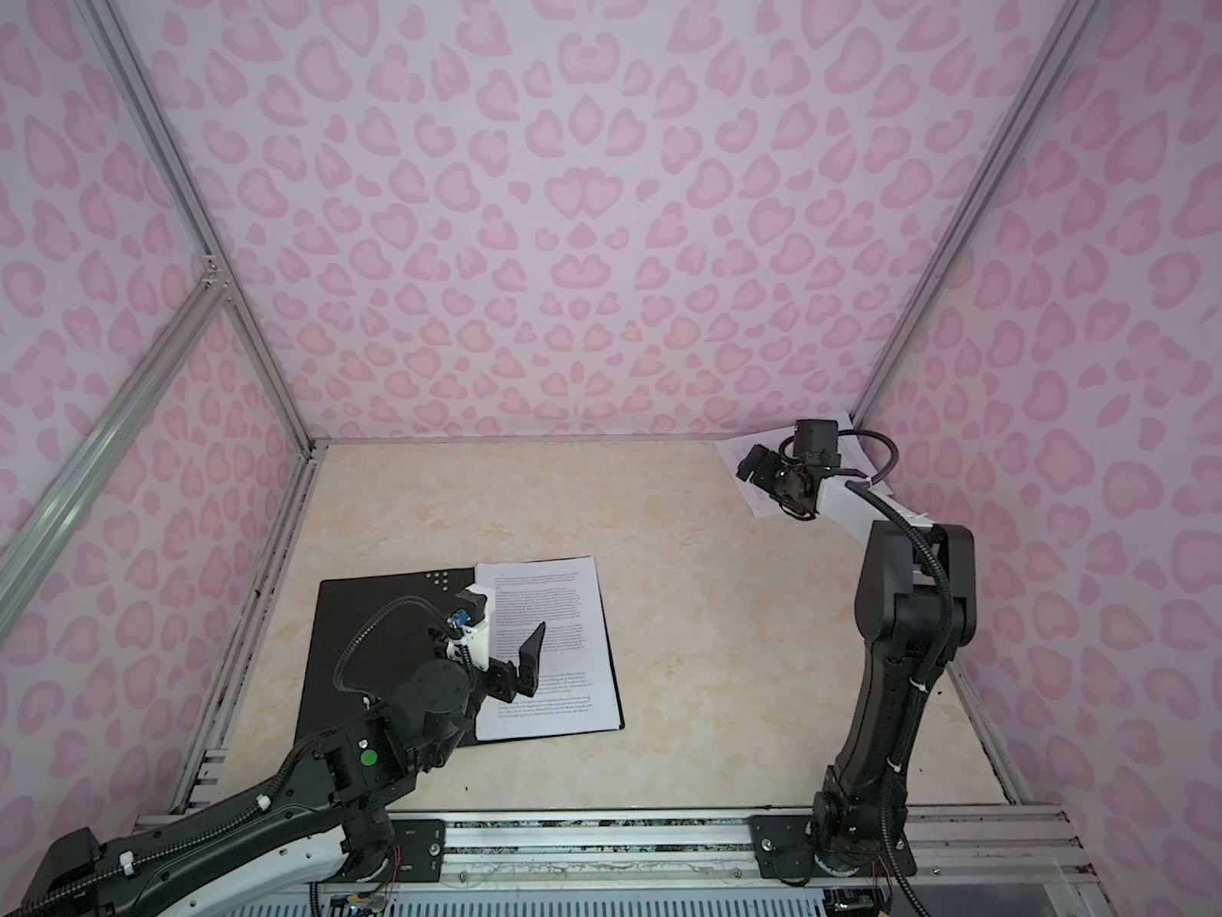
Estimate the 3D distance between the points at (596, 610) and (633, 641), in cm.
7.9
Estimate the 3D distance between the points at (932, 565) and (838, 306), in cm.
67.1
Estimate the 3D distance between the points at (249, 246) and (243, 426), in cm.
31.3
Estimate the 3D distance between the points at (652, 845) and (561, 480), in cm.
65.0
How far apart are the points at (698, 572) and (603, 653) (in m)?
0.238
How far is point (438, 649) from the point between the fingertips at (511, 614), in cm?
11.0
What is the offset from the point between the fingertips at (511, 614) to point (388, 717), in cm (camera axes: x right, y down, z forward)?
-11.5, 6.8, -16.4
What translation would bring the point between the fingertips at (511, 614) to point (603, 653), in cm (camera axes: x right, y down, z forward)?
13.8, 10.1, 17.4
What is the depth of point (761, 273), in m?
0.987
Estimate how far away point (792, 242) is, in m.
0.950
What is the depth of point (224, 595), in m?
0.990
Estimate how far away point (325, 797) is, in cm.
52.0
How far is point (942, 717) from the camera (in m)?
0.861
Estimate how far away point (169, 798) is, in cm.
83.8
